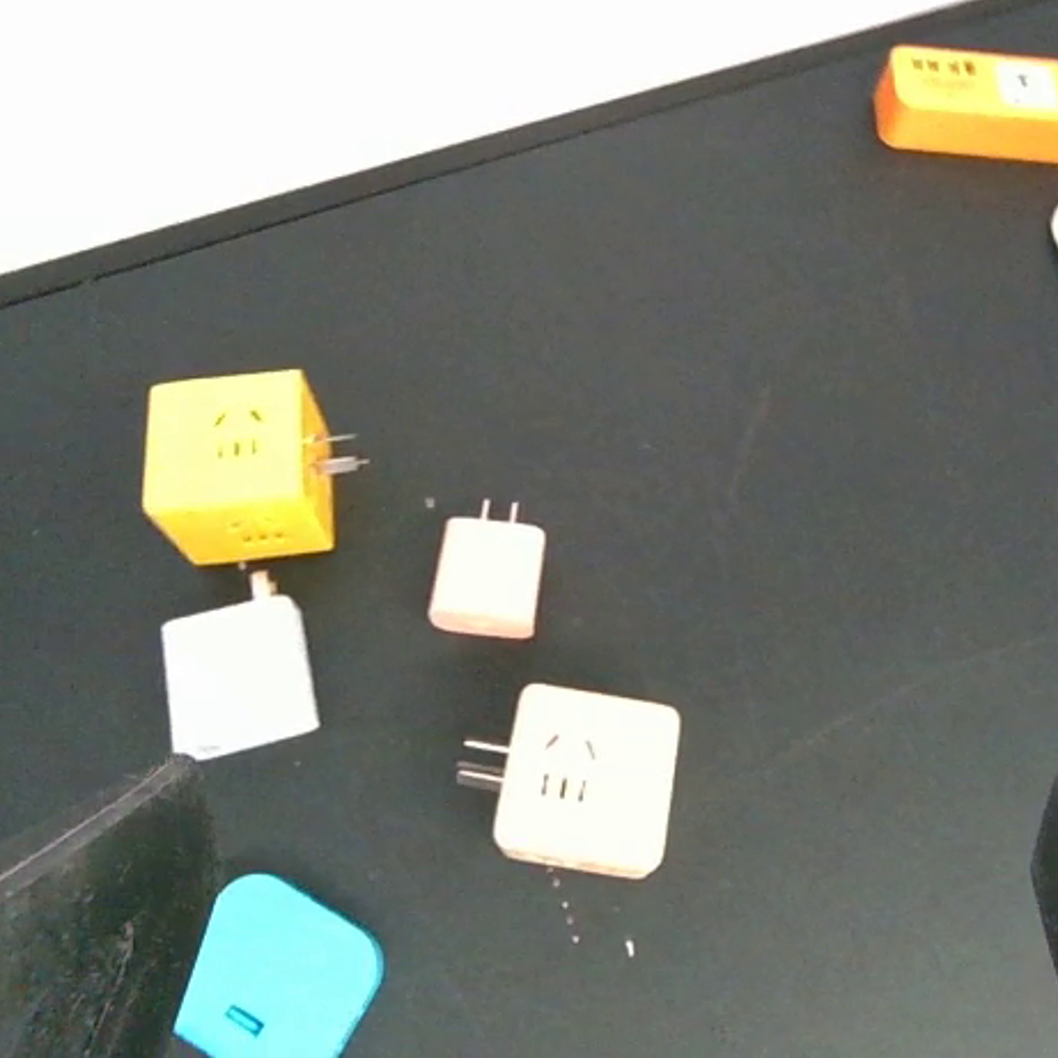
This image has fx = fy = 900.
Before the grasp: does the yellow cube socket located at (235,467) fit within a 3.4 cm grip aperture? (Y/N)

N.

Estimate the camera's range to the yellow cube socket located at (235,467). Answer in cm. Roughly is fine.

35 cm.

